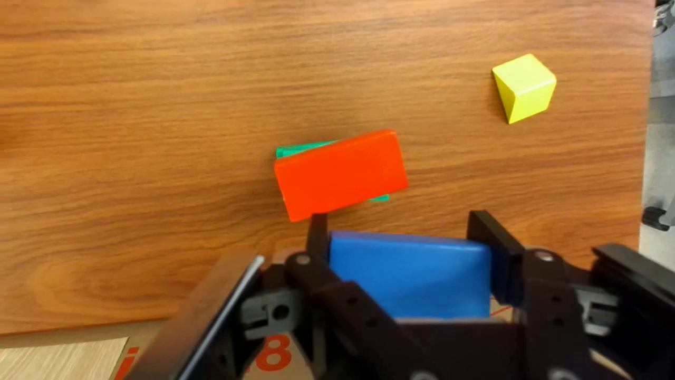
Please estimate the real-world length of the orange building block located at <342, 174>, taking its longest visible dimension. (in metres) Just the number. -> 0.060
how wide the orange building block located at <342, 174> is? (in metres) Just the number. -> 0.031
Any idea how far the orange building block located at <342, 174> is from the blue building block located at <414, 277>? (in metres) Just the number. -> 0.063
